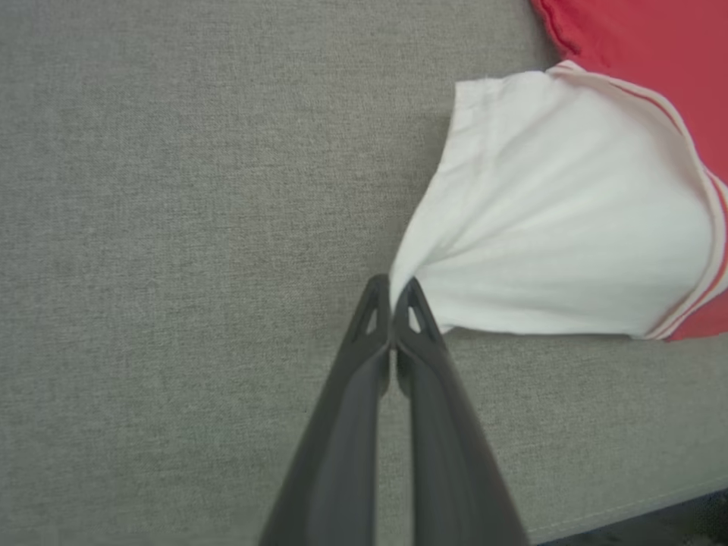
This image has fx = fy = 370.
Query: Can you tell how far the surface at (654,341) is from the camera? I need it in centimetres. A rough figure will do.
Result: Depth: 18 centimetres.
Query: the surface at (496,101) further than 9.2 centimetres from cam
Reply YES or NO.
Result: YES
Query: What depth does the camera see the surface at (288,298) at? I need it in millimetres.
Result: The depth is 165 millimetres.
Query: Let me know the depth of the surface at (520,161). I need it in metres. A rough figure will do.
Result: About 0.14 metres.
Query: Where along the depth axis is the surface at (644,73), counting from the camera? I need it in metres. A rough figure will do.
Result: Approximately 0.19 metres.
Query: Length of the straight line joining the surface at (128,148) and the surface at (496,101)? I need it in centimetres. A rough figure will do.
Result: Roughly 17 centimetres.
